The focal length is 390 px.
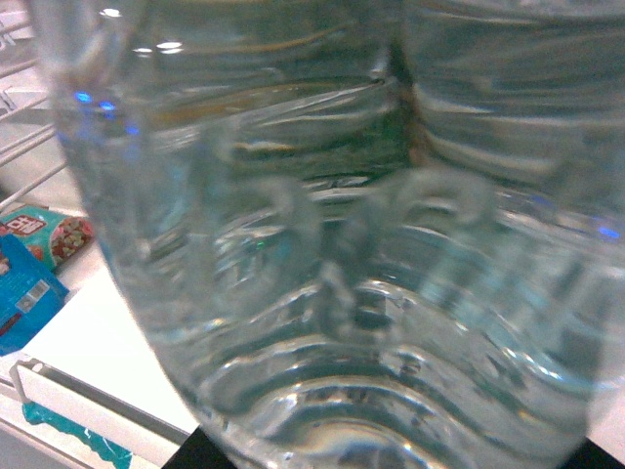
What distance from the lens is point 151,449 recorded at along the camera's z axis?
0.227m

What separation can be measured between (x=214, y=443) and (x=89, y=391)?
22.4cm

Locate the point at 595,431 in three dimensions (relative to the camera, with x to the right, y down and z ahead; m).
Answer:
(0.138, 0.095, 0.194)

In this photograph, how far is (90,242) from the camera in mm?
720

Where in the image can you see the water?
[322,245]

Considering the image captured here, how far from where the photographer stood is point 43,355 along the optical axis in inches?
10.85

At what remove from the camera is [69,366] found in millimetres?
265

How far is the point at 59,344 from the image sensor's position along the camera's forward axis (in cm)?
28.1

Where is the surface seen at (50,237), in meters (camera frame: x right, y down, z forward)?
(-0.459, -0.007, 0.662)

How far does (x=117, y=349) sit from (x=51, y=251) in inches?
19.45

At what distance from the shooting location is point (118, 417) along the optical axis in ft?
0.776

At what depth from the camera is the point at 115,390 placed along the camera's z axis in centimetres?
24.6

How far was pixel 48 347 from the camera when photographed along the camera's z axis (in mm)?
280
